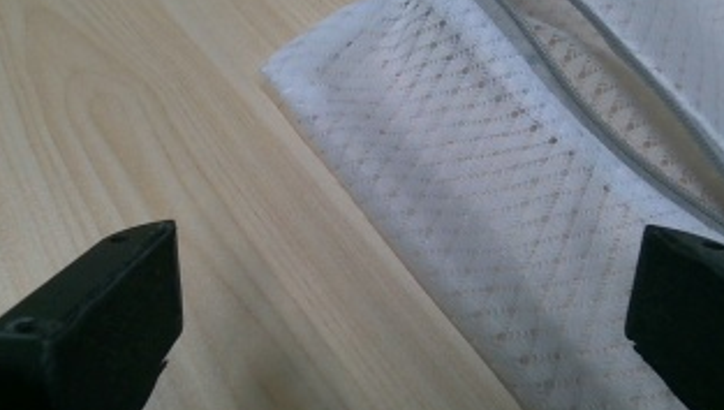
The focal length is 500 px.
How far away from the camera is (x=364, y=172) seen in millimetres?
136

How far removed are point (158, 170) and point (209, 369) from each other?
0.058 m

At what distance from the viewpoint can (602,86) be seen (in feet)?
0.471

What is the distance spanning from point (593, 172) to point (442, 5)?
6.7 cm

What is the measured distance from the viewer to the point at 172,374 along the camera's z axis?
0.113 metres

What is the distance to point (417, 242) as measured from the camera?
0.413ft

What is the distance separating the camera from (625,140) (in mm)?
139

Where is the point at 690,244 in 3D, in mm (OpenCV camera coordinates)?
(51, 6, 78)

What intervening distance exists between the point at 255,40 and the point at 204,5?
1.01 inches

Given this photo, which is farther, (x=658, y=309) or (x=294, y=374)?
(x=294, y=374)

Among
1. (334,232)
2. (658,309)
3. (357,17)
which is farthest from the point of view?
(357,17)

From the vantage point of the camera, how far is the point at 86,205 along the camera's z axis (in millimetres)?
134

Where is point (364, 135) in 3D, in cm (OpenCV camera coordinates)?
(0.1, -1.9, 14.1)

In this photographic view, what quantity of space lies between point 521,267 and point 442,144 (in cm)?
4.0

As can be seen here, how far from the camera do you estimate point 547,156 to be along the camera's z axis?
136 millimetres

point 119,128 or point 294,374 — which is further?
point 119,128

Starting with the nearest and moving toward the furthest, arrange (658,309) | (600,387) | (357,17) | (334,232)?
(658,309) < (600,387) < (334,232) < (357,17)

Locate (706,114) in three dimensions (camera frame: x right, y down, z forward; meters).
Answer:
(0.087, -0.023, 0.128)

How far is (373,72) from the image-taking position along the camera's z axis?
0.154 m

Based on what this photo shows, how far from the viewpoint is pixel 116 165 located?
140mm

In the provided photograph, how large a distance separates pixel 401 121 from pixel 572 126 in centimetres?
4.7

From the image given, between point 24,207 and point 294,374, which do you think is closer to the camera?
point 294,374

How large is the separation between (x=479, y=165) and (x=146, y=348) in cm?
9.5
